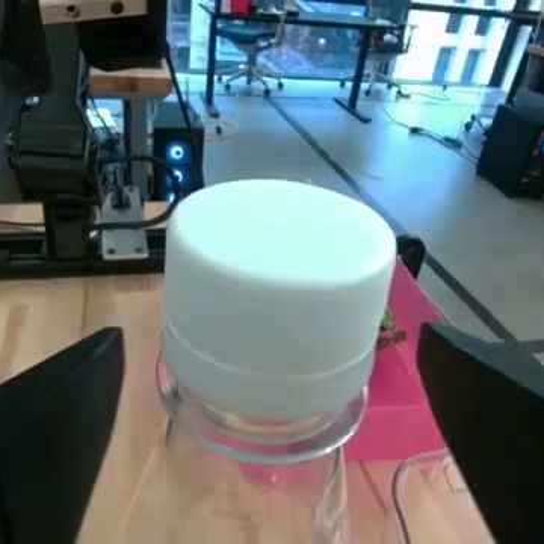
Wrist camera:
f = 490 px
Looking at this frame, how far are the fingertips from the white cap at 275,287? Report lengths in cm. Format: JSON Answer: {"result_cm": 5.9}
